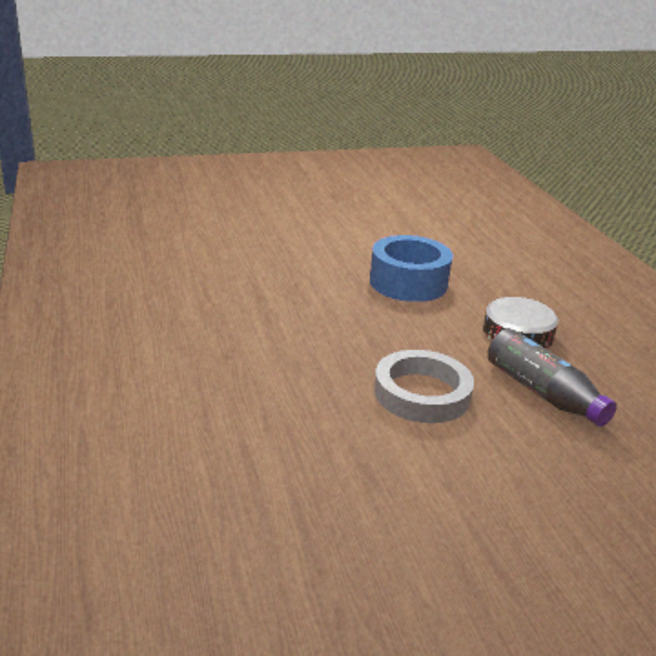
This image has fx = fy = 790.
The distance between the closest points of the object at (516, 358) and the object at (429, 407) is 0.045 metres.
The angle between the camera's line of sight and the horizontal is 30 deg.
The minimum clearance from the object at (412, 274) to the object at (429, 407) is 0.159 metres.
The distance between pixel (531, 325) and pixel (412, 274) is 0.168 metres.
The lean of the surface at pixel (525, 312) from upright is 90 deg.
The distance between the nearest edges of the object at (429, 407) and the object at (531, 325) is 0.093 metres.
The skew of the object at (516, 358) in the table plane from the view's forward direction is 36 deg.
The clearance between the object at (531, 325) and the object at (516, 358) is 0.010 metres.
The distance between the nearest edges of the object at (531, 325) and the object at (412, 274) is 0.082 metres.
